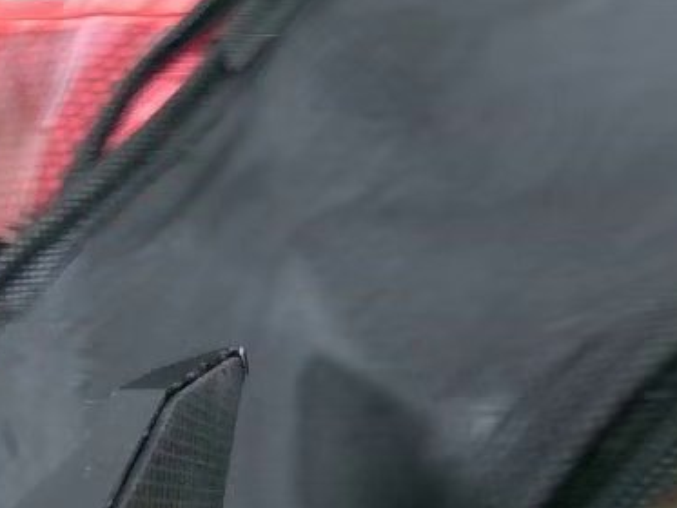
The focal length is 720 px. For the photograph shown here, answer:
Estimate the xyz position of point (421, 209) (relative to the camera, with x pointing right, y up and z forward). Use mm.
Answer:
(15, 8, 132)

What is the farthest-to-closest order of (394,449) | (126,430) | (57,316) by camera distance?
(57,316), (394,449), (126,430)

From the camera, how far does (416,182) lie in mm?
134

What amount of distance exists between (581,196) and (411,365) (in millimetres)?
40

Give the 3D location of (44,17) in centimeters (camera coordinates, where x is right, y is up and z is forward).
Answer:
(-7.5, 6.0, 19.4)

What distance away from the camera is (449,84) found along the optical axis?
137 mm

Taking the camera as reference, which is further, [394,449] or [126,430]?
[394,449]

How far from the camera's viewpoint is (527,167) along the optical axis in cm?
12.4

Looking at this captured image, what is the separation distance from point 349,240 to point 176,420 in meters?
0.064

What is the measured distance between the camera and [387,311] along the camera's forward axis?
12.4 cm

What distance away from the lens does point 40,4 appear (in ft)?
0.647

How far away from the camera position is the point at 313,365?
0.127m

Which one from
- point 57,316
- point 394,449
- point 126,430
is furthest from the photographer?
point 57,316

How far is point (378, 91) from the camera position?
143 mm

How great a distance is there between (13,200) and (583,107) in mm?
131

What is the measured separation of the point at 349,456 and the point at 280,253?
0.043 m

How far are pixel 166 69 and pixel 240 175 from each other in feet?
0.117

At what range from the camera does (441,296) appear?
0.121 metres

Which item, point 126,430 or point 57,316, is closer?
point 126,430

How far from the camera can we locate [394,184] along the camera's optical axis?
0.136 metres

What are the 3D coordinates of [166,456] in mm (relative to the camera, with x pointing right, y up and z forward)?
(-18, -21, 75)

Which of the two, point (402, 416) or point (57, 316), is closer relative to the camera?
point (402, 416)

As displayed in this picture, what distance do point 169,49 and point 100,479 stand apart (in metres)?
0.122
